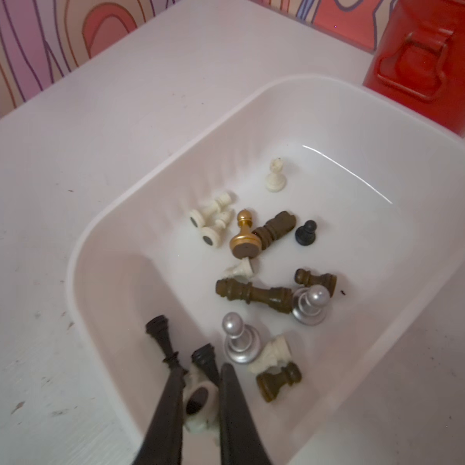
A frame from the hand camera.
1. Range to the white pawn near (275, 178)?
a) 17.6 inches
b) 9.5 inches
b
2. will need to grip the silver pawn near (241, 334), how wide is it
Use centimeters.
2.4 centimeters.
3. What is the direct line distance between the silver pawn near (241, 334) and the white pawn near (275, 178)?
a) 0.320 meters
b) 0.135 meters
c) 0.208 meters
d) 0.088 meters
b
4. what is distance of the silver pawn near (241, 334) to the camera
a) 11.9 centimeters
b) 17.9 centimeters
b
